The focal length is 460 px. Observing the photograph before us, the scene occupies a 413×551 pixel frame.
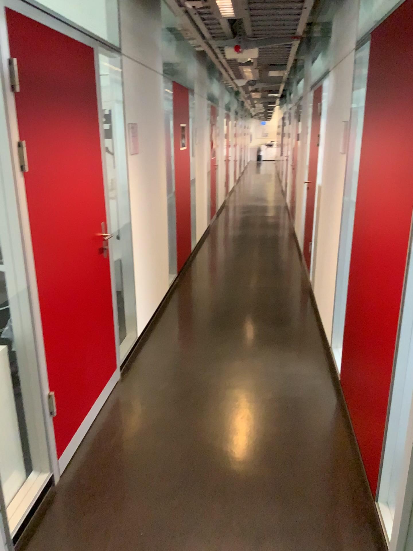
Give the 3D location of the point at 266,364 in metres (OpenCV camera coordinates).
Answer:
(0.45, 0.70, 3.40)

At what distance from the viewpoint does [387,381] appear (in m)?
1.95

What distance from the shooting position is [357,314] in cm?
220

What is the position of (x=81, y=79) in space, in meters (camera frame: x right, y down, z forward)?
(-0.64, -0.98, 2.37)

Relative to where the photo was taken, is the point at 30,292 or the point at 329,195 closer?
the point at 30,292

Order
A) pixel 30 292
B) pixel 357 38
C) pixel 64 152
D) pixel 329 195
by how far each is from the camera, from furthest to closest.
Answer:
pixel 329 195
pixel 357 38
pixel 64 152
pixel 30 292

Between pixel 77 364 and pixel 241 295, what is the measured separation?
262 cm

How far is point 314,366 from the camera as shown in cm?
336

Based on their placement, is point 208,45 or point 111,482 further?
point 208,45

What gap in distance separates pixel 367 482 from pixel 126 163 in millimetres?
2540

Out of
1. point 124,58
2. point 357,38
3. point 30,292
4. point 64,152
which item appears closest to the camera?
point 30,292

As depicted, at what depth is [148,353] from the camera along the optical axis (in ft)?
11.7

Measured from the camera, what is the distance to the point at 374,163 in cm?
217

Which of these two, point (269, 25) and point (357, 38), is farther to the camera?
point (269, 25)

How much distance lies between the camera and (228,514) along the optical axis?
2.06 meters

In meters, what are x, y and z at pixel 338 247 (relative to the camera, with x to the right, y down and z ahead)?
(0.92, -0.15, 3.19)

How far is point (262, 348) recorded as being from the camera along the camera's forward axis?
3.64m

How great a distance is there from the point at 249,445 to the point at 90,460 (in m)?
0.85

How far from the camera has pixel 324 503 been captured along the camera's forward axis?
6.93 feet

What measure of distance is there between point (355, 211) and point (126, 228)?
160 cm

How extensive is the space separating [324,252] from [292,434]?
1.52m

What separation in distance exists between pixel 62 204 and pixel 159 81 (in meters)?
2.15

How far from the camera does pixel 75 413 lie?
2.48 metres
